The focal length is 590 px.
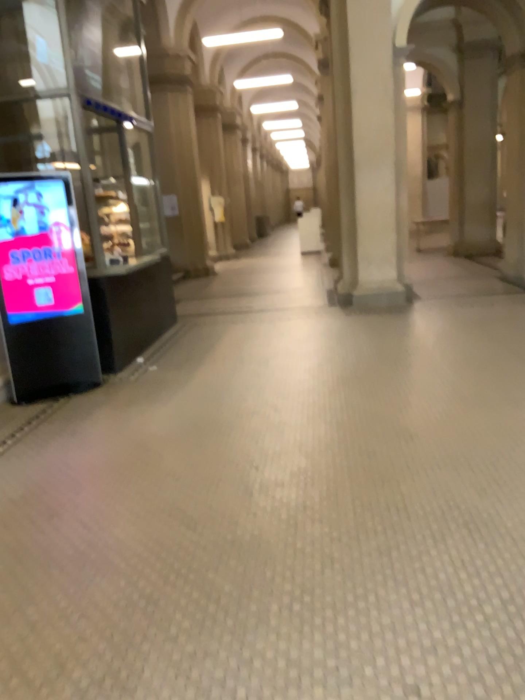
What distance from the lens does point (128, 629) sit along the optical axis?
210 cm

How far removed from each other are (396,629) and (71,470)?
220 centimetres

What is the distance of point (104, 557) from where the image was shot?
2.55m

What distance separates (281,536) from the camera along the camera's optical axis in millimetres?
2609

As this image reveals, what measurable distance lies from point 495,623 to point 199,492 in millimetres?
1581

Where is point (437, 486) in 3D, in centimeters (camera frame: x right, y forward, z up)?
(87, 291, -69)

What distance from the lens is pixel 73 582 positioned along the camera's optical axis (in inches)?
94.1

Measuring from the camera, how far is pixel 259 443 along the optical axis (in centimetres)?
365

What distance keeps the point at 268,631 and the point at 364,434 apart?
1764 millimetres

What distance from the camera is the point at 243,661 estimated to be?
1.90 metres

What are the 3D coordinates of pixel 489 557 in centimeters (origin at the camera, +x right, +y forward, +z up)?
(90, 233, -84)

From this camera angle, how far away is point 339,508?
2791 millimetres

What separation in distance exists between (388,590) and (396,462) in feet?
3.63

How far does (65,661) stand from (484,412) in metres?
2.90

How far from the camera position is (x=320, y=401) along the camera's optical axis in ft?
14.0

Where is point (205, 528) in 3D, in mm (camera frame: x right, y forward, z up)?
(-273, 2732, -840)

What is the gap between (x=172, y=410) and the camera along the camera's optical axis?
14.3 ft
